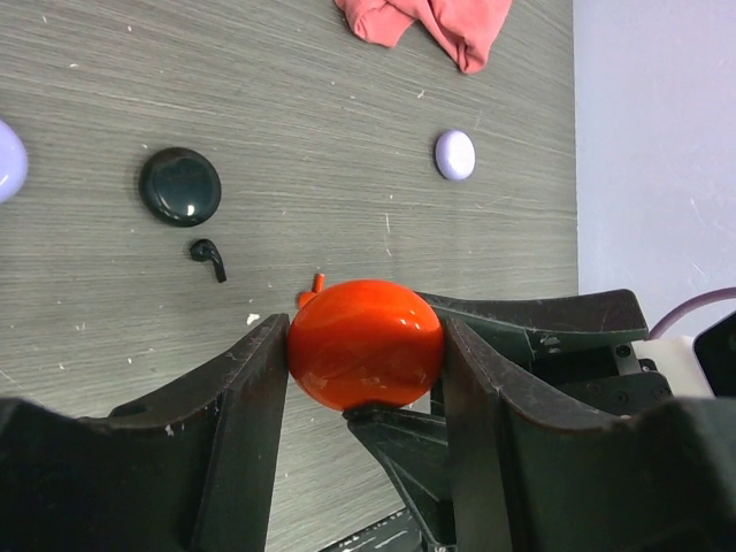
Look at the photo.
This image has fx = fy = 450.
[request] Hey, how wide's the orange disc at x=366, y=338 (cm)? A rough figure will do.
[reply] About 4 centimetres.
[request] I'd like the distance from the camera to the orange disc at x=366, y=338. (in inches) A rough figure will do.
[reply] Depth: 5 inches.
